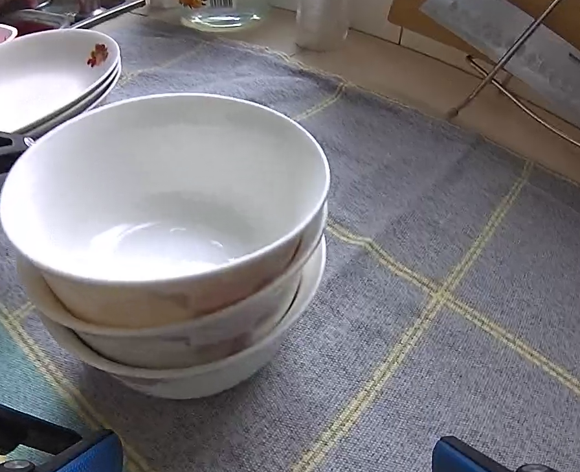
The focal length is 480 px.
Input: Looking at this photo, is pixel (145, 328) farther from the camera than pixel (391, 361)?
Output: No.
Input: What's the distance to pixel (555, 12) from the camera position, in mm?
Output: 281 mm.
Input: Which object lies further away from the lens, pixel (197, 401) or pixel (57, 63)?
Output: Pixel (57, 63).
Input: For this image, determine the depth of pixel (142, 212). (Unit: mm)
Output: 198 mm.
Input: please estimate depth for pixel (212, 420)
(Unit: mm)
Output: 183 mm.
